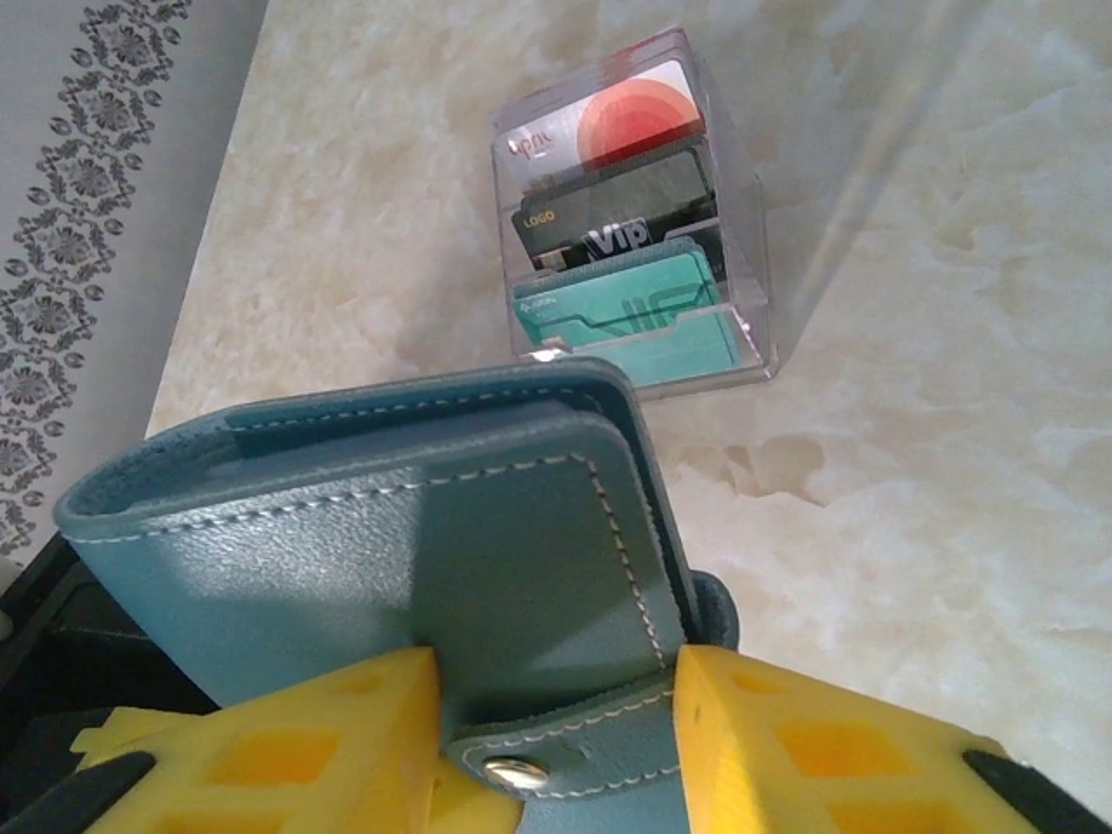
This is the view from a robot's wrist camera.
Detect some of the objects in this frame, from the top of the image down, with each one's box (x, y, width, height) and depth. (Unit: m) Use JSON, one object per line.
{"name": "clear plastic card holder", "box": [492, 30, 285, 370], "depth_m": 0.277}
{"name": "black VIP card", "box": [513, 136, 203, 135], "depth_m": 0.278}
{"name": "teal card", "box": [514, 236, 224, 150], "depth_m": 0.282}

